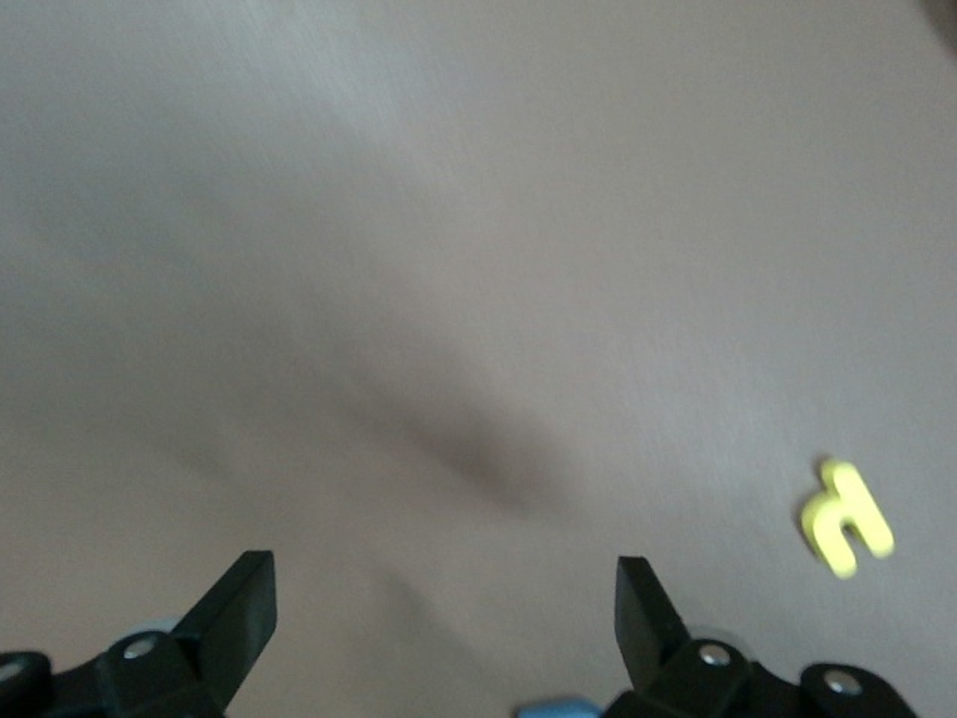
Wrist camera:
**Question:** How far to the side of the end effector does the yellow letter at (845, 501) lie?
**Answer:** Roughly 13.2 centimetres right.

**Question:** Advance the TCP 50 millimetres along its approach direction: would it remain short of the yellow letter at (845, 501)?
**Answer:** No

